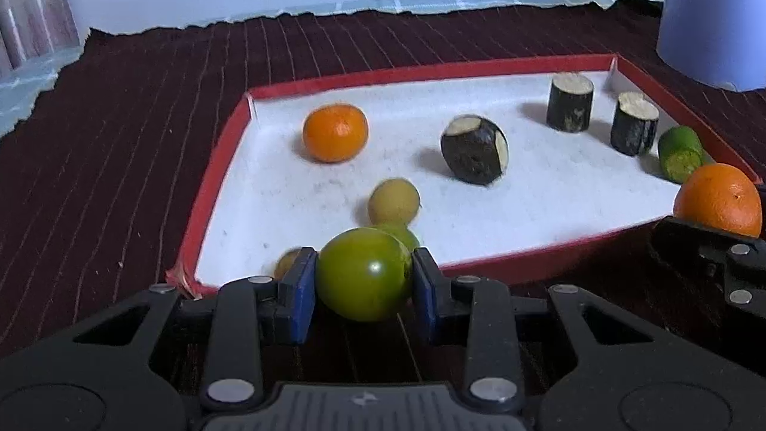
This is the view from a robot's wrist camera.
For the red-rimmed white tray and the glossy green fruit near [362, 272], whose distance to the camera is larger? Format: JSON -> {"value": "red-rimmed white tray"}
For the small orange near [718, 197] and the peeled dark chunk near [472, 143], whose distance to the camera is larger? Format: JSON -> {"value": "peeled dark chunk"}
Hey, how wide's the peeled dark chunk near [472, 143] (centimetres)? Format: JSON -> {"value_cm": 4.0}
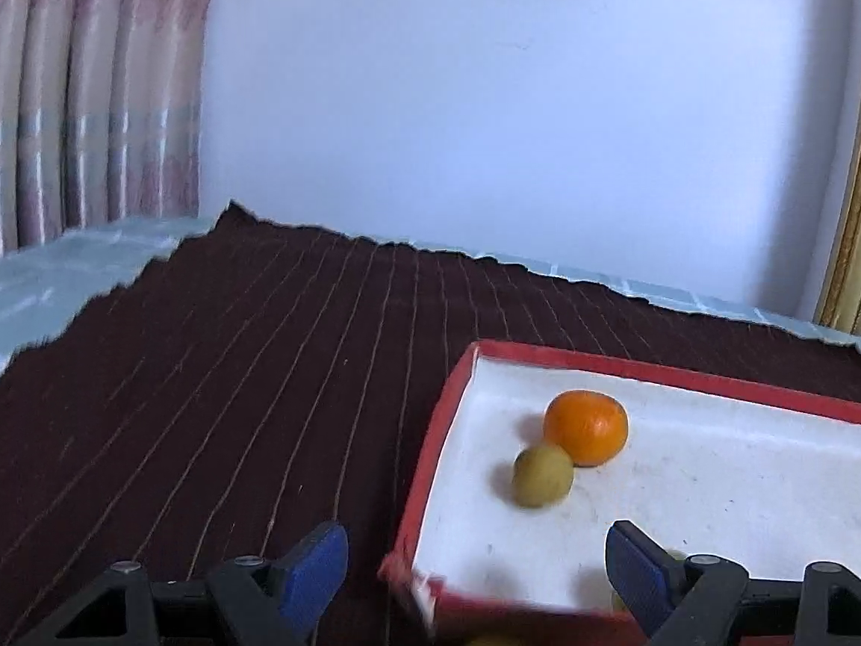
For the yellow-green fruit near [543, 471] and the light blue checked cover, whose distance to the camera is larger? Format: JSON -> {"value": "light blue checked cover"}
Hey, how wide's the yellow-green fruit near [543, 471] (centimetres)? Format: JSON -> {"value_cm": 2.8}
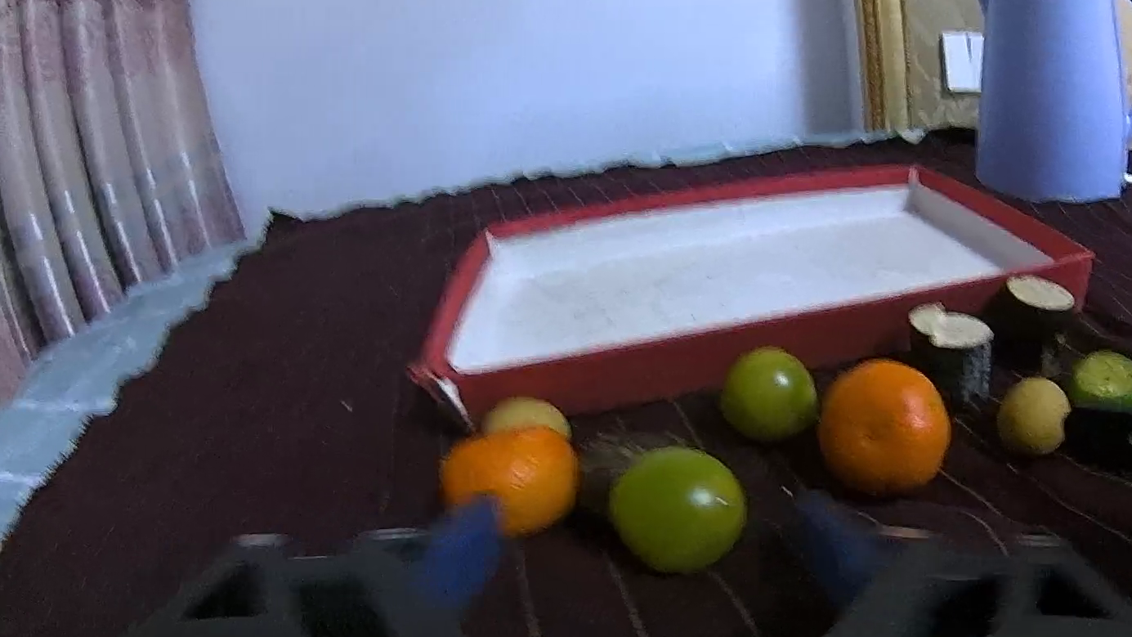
For the red-walled white tray and the round green tomato near [678, 505], whose distance to the camera is larger? Format: JSON -> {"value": "red-walled white tray"}
Hey, how wide's the round green tomato near [678, 505] (centimetres)? Format: JSON -> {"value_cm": 3.4}
